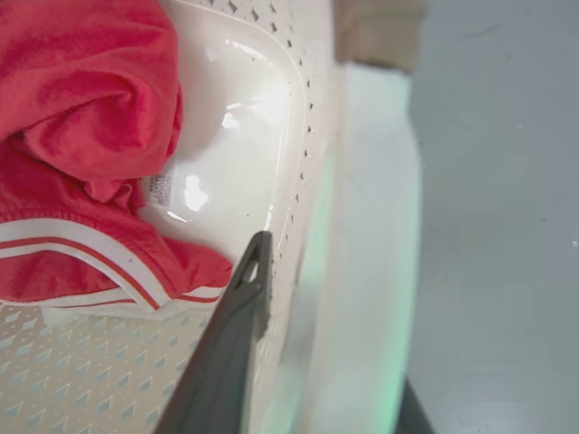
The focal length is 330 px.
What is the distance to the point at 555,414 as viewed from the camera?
21.9 centimetres

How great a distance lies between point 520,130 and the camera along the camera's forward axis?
0.18 meters

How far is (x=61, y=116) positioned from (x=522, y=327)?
0.30m

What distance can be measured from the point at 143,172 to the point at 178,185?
1.13 inches

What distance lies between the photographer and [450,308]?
21.9cm

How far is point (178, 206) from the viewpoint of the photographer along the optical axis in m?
0.22

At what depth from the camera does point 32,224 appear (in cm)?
16.9

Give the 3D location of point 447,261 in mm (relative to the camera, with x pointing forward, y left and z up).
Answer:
(214, -102, -28)

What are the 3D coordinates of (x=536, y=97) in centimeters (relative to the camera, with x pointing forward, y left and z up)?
(17.8, -13.3, 6.5)

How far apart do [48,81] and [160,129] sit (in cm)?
5.3

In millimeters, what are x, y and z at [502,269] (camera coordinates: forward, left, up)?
(211, -136, -34)

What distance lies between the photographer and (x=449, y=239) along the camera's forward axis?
210 mm

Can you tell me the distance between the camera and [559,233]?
199mm

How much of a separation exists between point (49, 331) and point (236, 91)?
7.02 inches

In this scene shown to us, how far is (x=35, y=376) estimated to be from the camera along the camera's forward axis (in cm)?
16.4

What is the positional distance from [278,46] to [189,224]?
0.400ft

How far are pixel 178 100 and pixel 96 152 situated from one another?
0.05 meters

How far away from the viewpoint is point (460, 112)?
0.19 metres
